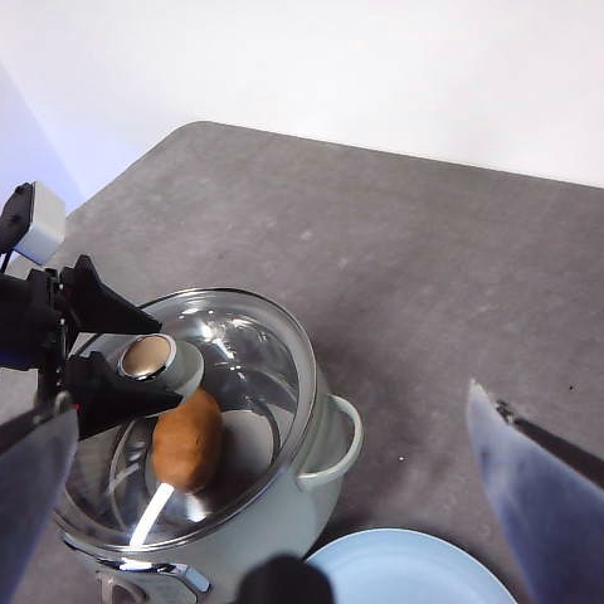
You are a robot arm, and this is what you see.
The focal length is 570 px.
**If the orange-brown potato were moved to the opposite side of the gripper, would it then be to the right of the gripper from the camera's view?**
yes

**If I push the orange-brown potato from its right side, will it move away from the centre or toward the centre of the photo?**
away from the centre

